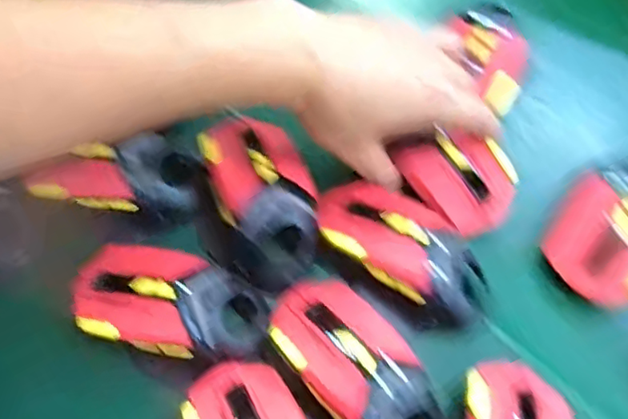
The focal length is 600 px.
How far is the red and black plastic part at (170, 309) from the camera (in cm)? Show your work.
Endpoints: (74, 279), (266, 327)
Actual span ~ 11.6 cm
Span in pixels = sqrt((266 - 74)**2 + (327 - 279)**2) = 198 px
Depth = focal length * actual span / span in pixels = 600 * 11.6 / 198 = 35.2 cm
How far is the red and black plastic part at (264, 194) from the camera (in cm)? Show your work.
Endpoints: (258, 120), (258, 288)
Actual span ~ 10.8 cm
Span in pixels = 288 - 120 = 168 px
Depth = focal length * actual span / span in pixels = 600 * 10.8 / 168 = 38.6 cm
